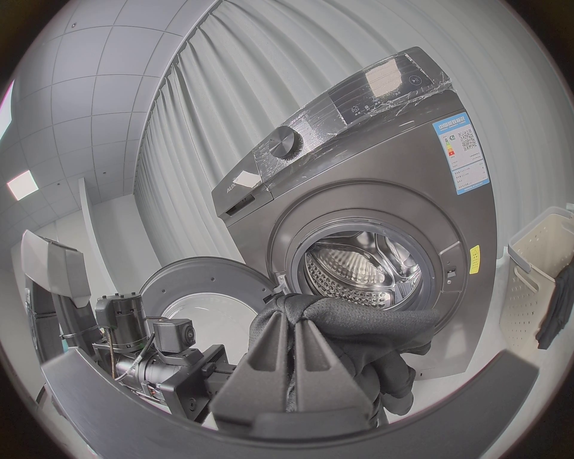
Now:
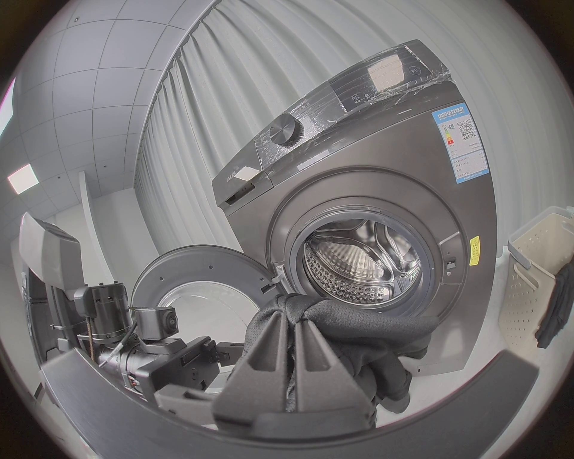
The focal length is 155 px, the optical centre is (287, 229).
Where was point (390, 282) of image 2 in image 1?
[391, 287]
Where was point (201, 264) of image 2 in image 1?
[203, 277]
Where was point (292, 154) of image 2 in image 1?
[292, 166]
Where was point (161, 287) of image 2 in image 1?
[164, 299]
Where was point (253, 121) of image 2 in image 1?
[253, 130]
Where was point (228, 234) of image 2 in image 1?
[229, 244]
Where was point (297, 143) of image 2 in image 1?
[296, 156]
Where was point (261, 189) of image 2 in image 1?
[261, 200]
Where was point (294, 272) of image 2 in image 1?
[295, 282]
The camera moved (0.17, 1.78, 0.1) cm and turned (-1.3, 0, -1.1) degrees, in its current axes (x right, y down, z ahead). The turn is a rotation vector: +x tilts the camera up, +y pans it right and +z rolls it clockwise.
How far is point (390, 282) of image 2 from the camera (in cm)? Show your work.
Match in image 1: (391, 287)
Lens distortion: too large to triangulate
Estimated depth ≈ 54.1 cm
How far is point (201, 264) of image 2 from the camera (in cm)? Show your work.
Match in image 1: (203, 277)
Lens distortion: too large to triangulate
Estimated depth ≈ 33.5 cm
